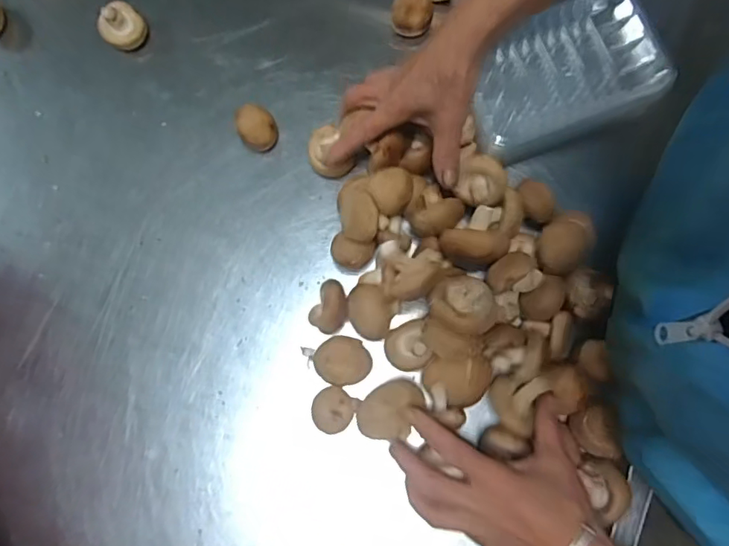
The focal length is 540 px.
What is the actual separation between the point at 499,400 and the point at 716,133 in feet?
0.85

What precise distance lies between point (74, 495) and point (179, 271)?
0.717ft

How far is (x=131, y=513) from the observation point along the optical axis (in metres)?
0.48

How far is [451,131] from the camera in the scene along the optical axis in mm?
435

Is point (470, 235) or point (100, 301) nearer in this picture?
point (470, 235)

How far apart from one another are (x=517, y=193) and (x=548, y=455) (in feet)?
0.72

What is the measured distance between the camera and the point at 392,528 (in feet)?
1.55

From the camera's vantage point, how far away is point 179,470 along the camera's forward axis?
1.580ft

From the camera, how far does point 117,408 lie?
490 mm

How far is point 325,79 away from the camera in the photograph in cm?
54.2

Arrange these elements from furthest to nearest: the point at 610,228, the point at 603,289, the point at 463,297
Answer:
the point at 610,228, the point at 603,289, the point at 463,297

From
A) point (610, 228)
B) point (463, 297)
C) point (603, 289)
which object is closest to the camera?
point (463, 297)

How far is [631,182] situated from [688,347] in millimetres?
364

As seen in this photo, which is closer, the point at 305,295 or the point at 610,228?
the point at 305,295

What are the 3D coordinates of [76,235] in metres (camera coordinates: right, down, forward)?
(-0.274, -0.036, 0.515)

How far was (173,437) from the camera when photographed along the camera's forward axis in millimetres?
486

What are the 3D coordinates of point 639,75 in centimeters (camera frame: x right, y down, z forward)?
(24.9, -17.9, 49.0)

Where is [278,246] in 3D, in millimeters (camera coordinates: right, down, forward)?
(-82, -25, 514)

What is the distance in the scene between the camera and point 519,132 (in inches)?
19.29

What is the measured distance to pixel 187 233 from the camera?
0.51 meters

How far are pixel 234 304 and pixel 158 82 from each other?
24.0 cm

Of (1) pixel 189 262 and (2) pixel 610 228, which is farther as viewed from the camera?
(2) pixel 610 228

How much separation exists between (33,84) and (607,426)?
24.61 inches
